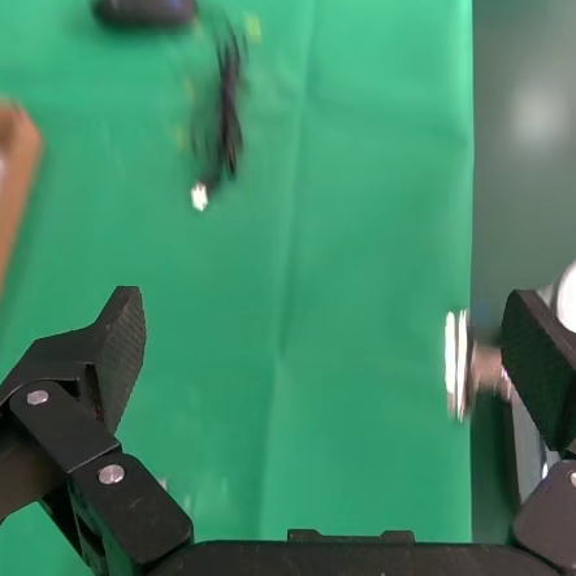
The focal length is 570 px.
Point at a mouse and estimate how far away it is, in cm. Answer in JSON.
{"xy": [143, 4], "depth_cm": 54.1}
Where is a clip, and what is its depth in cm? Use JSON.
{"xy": [462, 366], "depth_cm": 42.9}
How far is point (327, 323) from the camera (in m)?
0.443
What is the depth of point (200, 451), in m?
0.408
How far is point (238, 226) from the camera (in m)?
0.475
